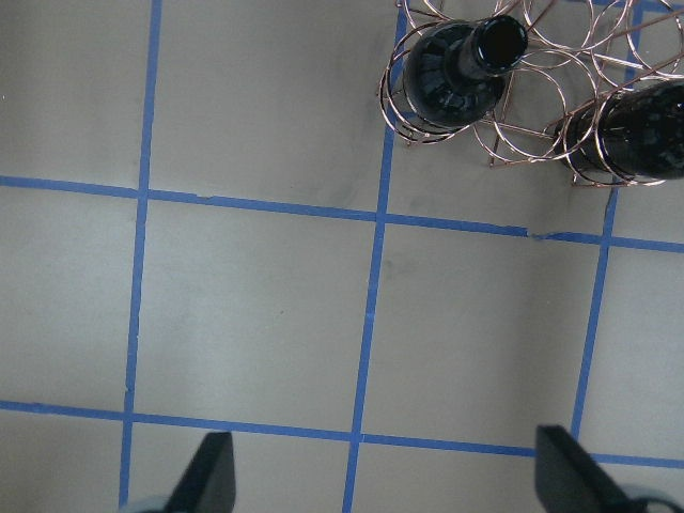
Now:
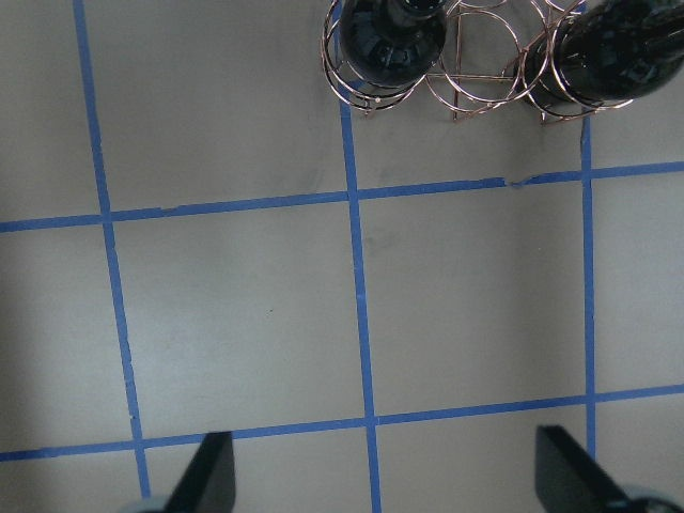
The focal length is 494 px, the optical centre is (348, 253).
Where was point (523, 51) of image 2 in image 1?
[568, 115]
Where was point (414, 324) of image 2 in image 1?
[415, 351]
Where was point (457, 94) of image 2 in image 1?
[498, 142]
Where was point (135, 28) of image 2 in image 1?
[207, 22]
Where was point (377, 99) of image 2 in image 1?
[425, 134]
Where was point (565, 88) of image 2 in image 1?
[604, 157]
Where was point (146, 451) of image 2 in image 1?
[134, 425]
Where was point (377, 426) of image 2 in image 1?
[361, 444]
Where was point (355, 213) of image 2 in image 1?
[380, 234]
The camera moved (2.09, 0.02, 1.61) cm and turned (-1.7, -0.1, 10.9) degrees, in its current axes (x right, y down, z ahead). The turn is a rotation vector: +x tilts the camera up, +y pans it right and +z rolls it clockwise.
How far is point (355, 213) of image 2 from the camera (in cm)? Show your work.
Same point in image 1: (380, 234)
Lens distortion: small
With the camera's turn undone = (380, 234) rotated by (1.7, 0.1, -10.9) degrees = (375, 214)
Shift in x = 375 − 355 = 20 px
Pixels from centre = 375 − 348 = 27 px
Depth = (focal length × move right − pixels from centre × move ahead) ÷ shift = (494 × 2.09 − 27 × 1.61) ÷ 20 = (1032.46 − 43.47) ÷ 20 = 988.99 ÷ 20 = 49.4 cm
